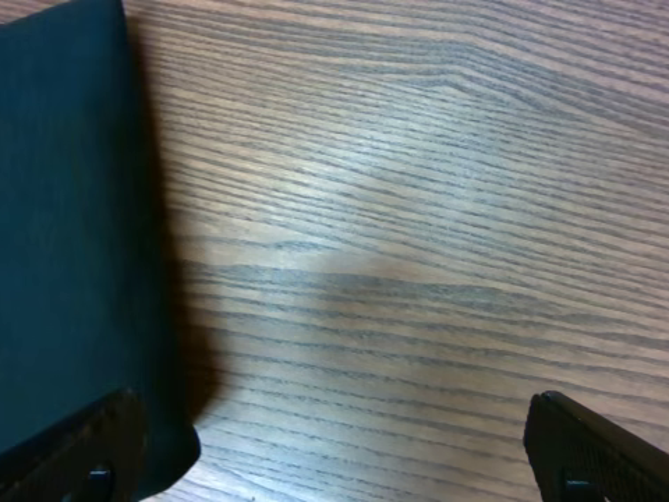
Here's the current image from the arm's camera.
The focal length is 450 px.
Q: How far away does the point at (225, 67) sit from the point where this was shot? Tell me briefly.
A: 21 centimetres from the camera.
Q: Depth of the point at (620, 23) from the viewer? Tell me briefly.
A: Its depth is about 19 centimetres.
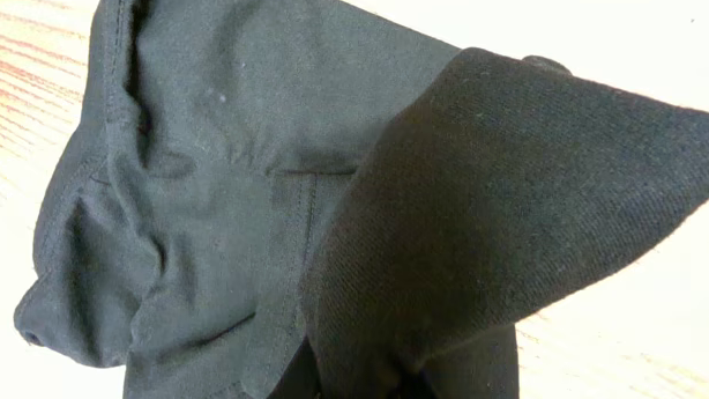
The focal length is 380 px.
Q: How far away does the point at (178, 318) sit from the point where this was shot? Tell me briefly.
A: 20 centimetres from the camera.
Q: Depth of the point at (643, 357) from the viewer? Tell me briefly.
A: Its depth is about 19 centimetres.
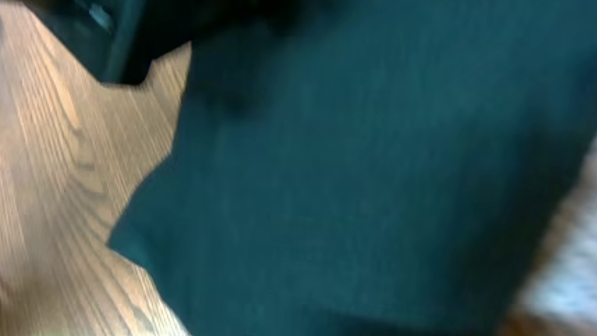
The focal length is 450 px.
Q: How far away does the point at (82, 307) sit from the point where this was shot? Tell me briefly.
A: 33 centimetres from the camera.
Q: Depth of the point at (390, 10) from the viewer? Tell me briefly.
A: Its depth is about 22 centimetres.
